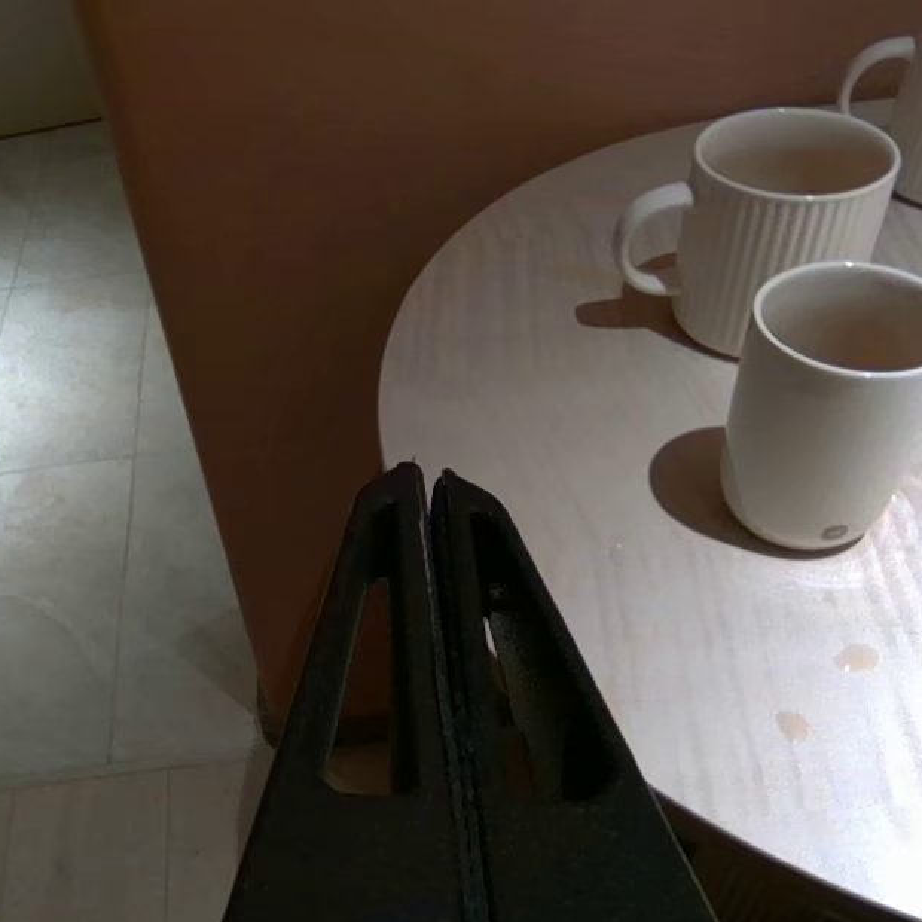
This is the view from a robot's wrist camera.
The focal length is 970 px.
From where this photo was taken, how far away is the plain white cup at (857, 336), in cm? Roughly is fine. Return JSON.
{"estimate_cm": 42}
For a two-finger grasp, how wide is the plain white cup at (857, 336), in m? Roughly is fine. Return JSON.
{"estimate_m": 0.08}
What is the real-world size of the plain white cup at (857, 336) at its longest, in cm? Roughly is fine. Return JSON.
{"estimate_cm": 12}
